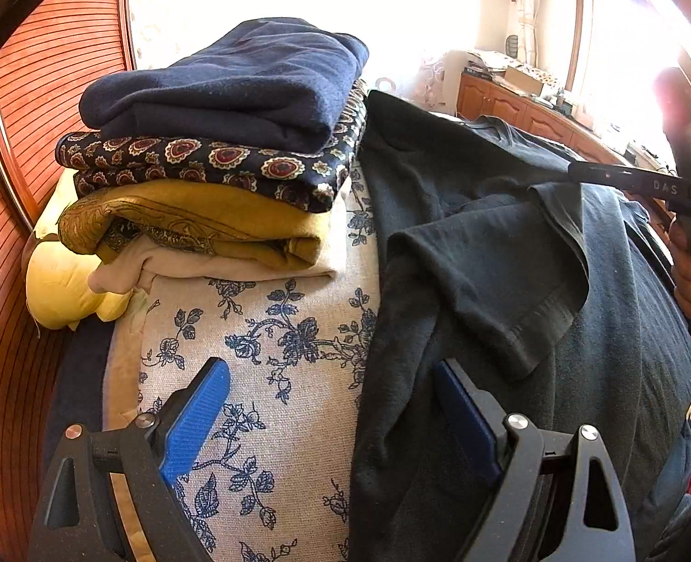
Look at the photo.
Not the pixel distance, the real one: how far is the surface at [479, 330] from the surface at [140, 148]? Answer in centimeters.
A string stretched from the surface at [479, 330] to the surface at [140, 148] would measure 17.3 centimeters.
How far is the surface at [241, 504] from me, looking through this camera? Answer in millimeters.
The surface at [241, 504] is at a depth of 78 millimeters.
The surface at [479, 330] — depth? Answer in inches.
From the lens, the surface at [479, 330] is about 4.6 inches away.
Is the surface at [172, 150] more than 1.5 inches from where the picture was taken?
yep
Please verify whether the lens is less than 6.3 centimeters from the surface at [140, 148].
nope
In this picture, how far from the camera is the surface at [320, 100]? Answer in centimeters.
The distance from the camera to the surface at [320, 100] is 10.1 centimeters.
